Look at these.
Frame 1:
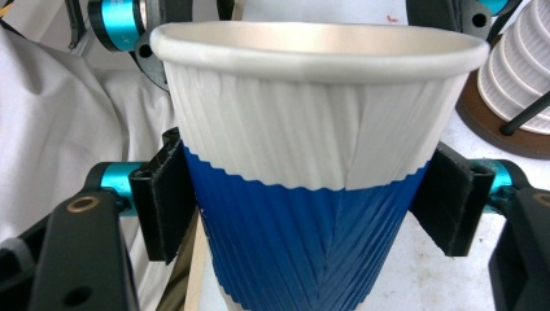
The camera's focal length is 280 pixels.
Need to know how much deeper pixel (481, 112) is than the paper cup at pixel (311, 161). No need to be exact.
6 in.
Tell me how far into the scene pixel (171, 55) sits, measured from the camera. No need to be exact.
2 in.
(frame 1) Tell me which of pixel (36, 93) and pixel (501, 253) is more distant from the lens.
Pixel (36, 93).
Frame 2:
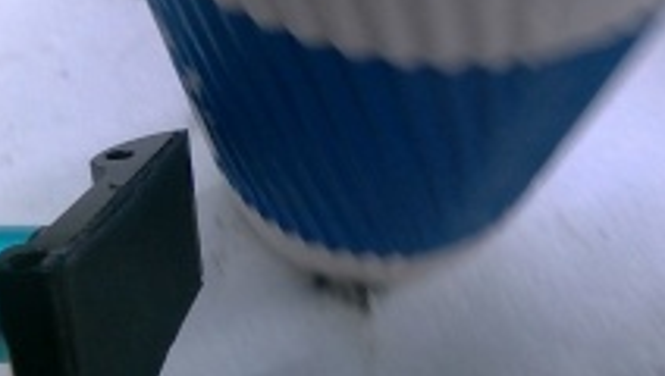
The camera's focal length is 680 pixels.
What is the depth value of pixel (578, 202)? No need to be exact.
5 in.
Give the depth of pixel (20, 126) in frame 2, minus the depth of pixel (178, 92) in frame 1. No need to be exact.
3 in.
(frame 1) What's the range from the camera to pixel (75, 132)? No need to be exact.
9 in.
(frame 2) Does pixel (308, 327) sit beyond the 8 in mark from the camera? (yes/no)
No.
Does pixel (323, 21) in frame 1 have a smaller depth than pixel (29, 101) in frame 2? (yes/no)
No.
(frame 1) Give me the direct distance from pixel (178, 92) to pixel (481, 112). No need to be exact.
9 in.
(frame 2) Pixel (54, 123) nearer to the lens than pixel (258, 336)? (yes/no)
No.
